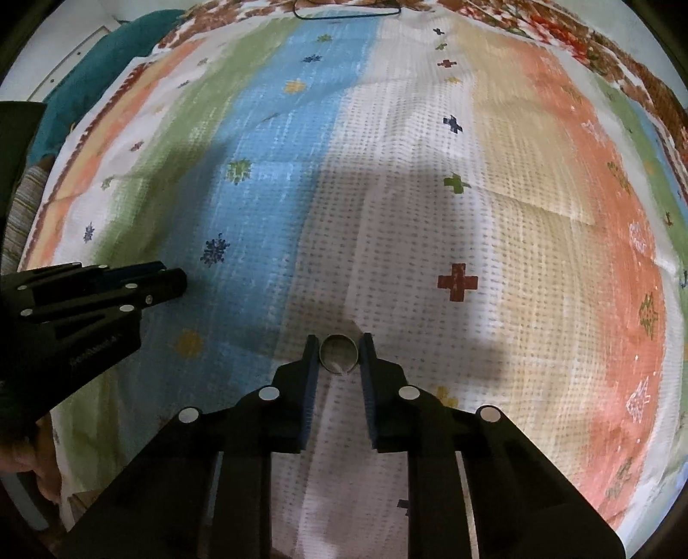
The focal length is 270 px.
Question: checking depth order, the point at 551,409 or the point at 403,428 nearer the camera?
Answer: The point at 403,428.

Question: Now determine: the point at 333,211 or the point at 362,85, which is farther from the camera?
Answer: The point at 362,85.

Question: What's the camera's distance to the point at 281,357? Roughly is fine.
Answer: 12cm.

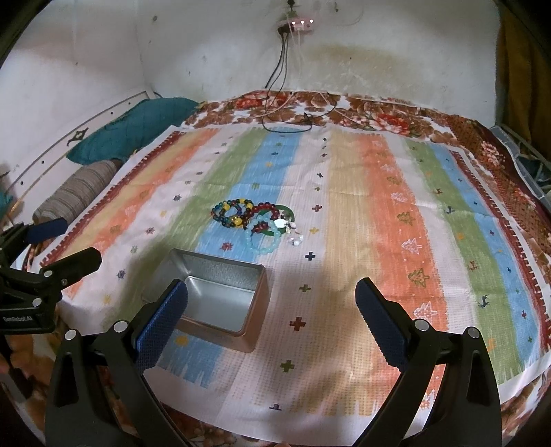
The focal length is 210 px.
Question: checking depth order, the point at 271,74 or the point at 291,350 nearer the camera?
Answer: The point at 291,350.

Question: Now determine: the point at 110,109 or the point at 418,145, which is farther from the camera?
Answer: The point at 110,109.

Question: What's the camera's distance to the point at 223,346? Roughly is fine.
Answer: 23cm.

